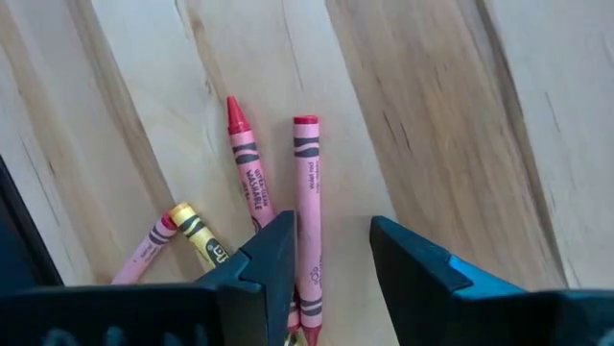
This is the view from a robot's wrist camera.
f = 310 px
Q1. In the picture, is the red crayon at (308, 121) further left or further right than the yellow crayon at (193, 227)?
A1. Right

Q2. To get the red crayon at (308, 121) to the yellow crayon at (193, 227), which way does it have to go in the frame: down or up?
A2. Down

